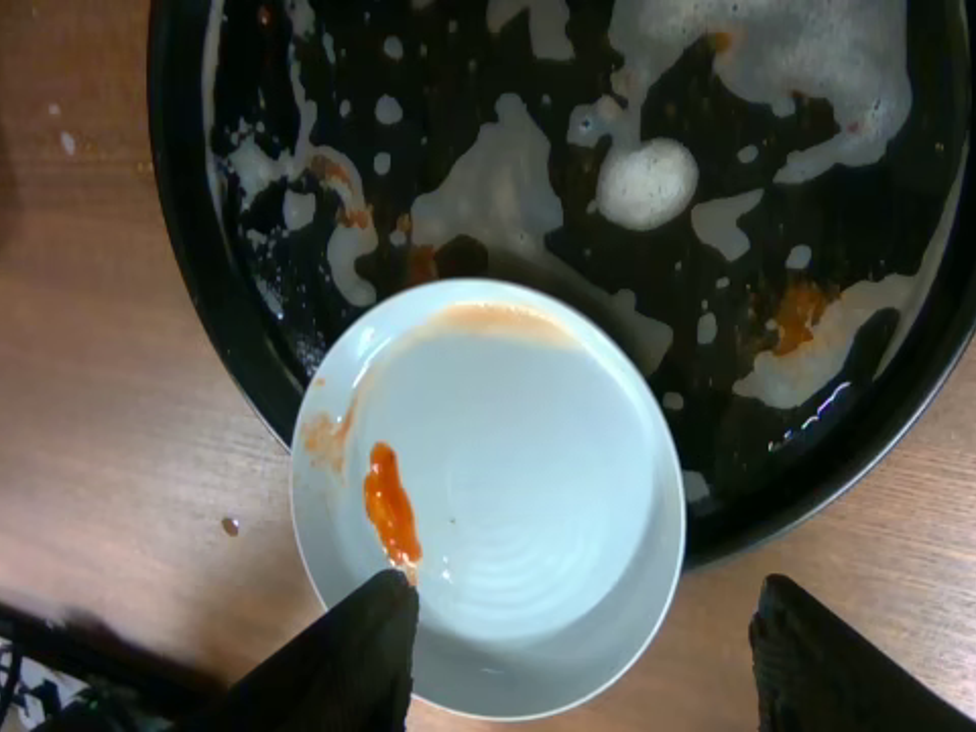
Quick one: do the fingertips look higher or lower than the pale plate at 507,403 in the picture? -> lower
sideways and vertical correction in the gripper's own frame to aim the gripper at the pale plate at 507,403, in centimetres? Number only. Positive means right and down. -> -3.3, 6.4
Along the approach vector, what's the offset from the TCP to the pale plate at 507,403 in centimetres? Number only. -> 18.2
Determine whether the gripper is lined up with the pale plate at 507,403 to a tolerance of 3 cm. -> no
